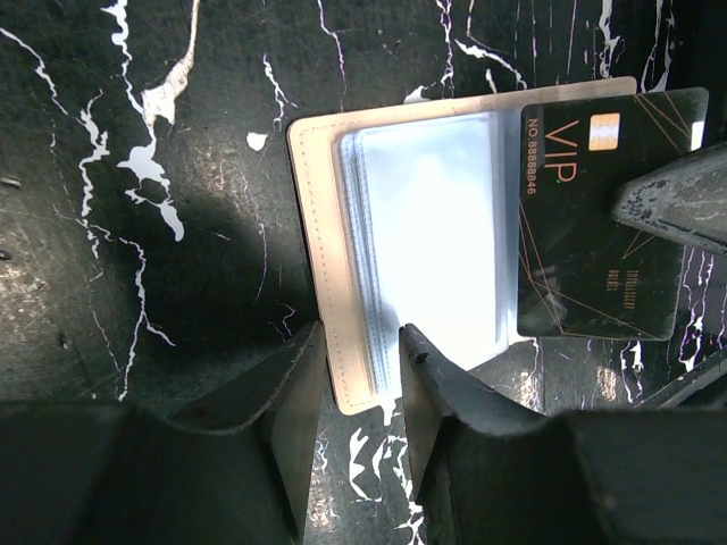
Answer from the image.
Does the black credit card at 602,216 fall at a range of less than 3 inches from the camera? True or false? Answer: False.
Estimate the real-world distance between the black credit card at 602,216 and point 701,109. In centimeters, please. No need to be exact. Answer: 4 centimeters.
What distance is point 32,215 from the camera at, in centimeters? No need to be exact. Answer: 11 centimeters.
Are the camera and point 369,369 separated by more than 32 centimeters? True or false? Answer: False.
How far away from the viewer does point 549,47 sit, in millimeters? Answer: 170 millimeters.
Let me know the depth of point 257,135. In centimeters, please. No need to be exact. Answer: 13 centimeters.
